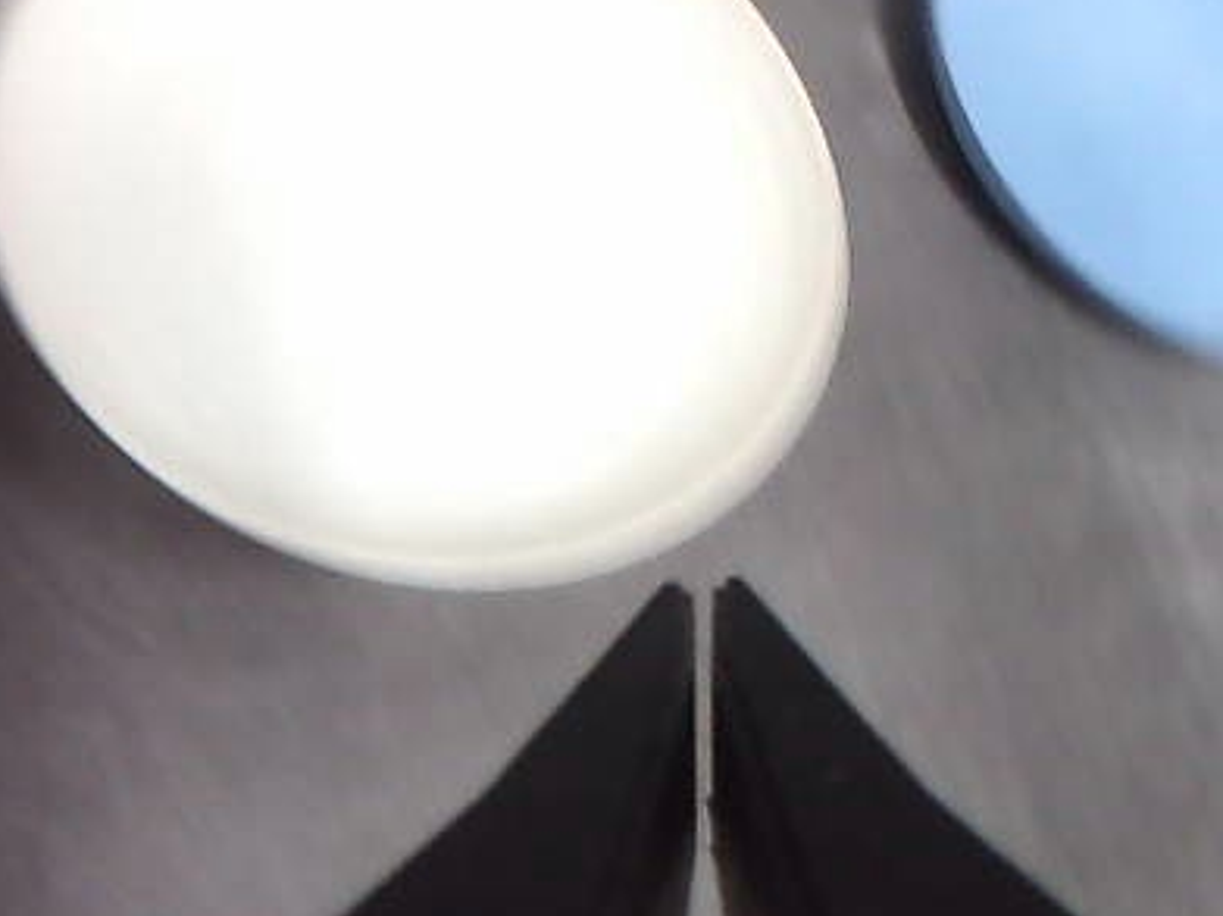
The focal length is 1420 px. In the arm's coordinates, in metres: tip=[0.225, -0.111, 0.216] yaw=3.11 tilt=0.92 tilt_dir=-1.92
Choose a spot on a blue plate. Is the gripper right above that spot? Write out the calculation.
Blue plate: pixel (1177, 82)
Spot straight below the gripper: (335, 879)
Offset right in the picture ≈ 0.253 m
Offset up in the picture ≈ 0.260 m
Picture right, in the arm's axes = (cos(yaw), sin(yaw)) = (cos(3.11), sin(3.11)) = (-1.000, 0.032)
Picture up, in the arm's axes = (-sin(yaw), cos(yaw)) = (-0.032, -1.000)
Move = offset right * picture right + offset up * picture up = 0.253 * (-1.000, 0.032) + 0.260 * (-0.032, -1.000) = (-0.261, -0.252) m
New position = tip + move = (0.225, -0.111) + (-0.261, -0.252) = (-0.036, -0.363) m
Length of the move = sqrt((-0.261)^2 + (-0.252)^2) = 0.363 m
Lined up (within 0.02 m)? 0.363 >= 0.02, so no
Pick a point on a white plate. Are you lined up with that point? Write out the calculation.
White plate: pixel (401, 182)
Spot straight below the gripper: (335, 879)
Offset right in the picture ≈ -0.004 m
Offset up in the picture ≈ 0.158 m
Picture right, in the arm's axes = (cos(yaw), sin(yaw)) = (cos(3.11), sin(3.11)) = (-1.000, 0.032)
Picture up, in the arm's axes = (-sin(yaw), cos(yaw)) = (-0.032, -1.000)
Move = offset right * picture right + offset up * picture up = -0.004 * (-1.000, 0.032) + 0.158 * (-0.032, -1.000) = (-0.001, -0.158) m
New position = tip + move = (0.225, -0.111) + (-0.001, -0.158) = (0.224, -0.269) m
Length of the move = sqrt((-0.001)^2 + (-0.158)^2) = 0.158 m
Lined up (within 0.02 m)? 0.158 >= 0.02, so no
